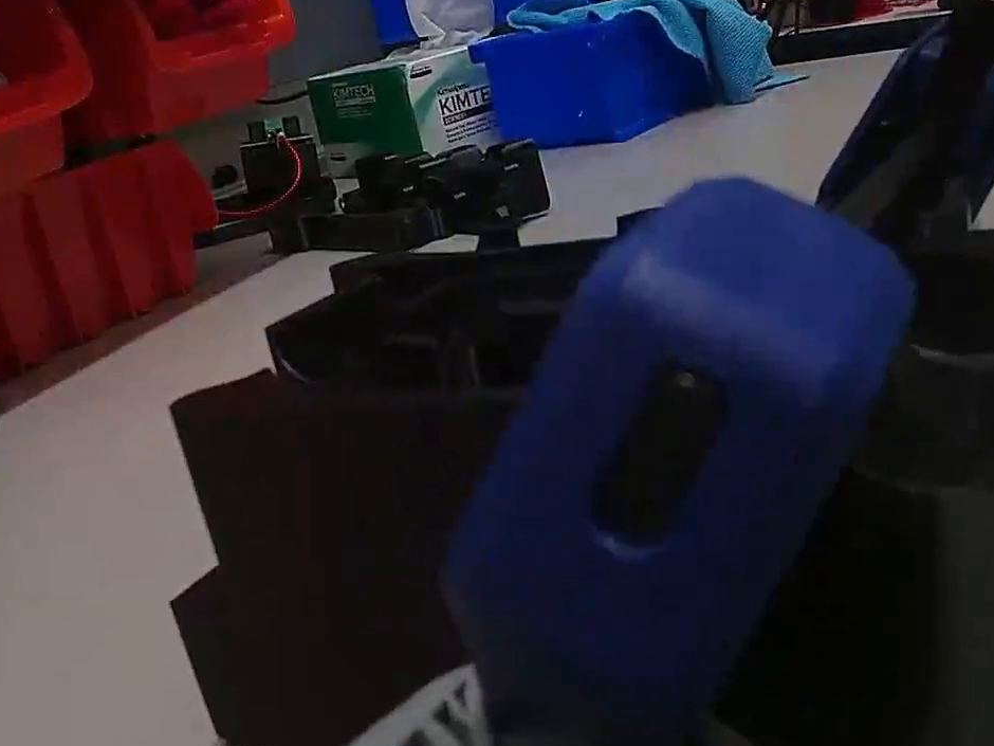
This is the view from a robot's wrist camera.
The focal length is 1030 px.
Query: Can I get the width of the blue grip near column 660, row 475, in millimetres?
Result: about 25 millimetres
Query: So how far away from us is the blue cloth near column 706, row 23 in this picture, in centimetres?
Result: about 69.5 centimetres
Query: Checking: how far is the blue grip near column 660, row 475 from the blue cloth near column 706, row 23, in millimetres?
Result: about 680 millimetres
